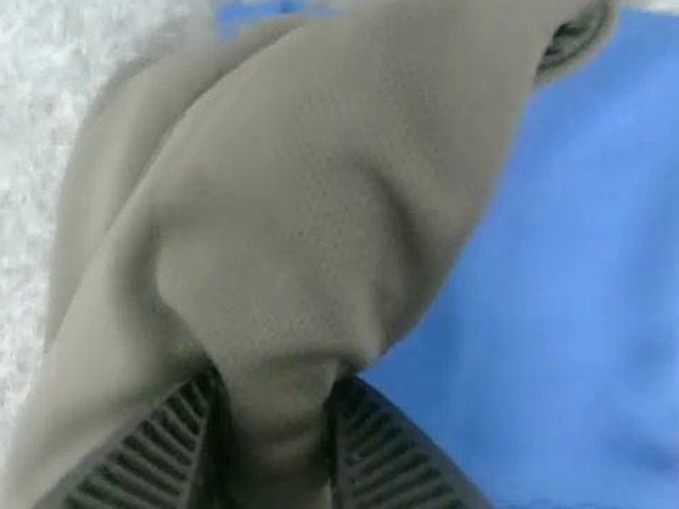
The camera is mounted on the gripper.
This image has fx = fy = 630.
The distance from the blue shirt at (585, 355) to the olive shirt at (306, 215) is 114 millimetres.
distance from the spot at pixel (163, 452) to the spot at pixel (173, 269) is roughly 36 millimetres
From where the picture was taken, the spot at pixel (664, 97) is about 191 millimetres away.
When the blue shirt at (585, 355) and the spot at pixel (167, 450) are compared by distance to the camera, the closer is the spot at pixel (167, 450).
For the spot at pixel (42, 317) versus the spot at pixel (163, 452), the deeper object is the spot at pixel (42, 317).
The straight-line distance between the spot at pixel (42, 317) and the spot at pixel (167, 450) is 159 millimetres.
